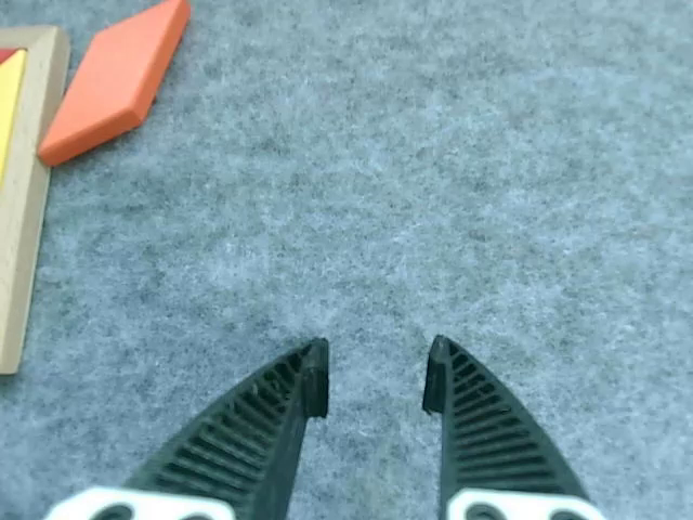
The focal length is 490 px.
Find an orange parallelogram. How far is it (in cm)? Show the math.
Position in the image: (114, 78)
Endpoints: (80, 64), (152, 100)
Size in pixels = sqrt((152 - 80)^2 + (100 - 64)^2) = 80 px
Real size ≈ 2.8 cm
Depth = focal length * real size / size in pixels = 490 * 2.8 / 80 = 17.1 cm
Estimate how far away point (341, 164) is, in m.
0.162
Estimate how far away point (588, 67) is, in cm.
16.8
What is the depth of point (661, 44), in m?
0.169
